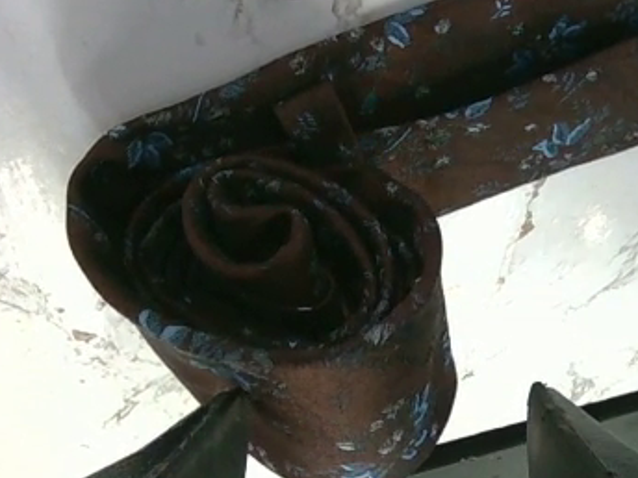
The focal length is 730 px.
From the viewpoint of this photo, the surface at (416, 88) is 17 cm away.
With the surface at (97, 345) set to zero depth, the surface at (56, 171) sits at -5 cm.
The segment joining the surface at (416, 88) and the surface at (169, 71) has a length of 5 cm.
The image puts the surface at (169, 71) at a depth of 16 cm.
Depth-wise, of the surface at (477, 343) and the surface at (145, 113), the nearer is the surface at (145, 113).
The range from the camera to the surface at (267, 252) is 15 cm.
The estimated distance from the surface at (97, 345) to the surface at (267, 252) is 9 cm.
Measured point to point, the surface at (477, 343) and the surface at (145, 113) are 17 cm apart.
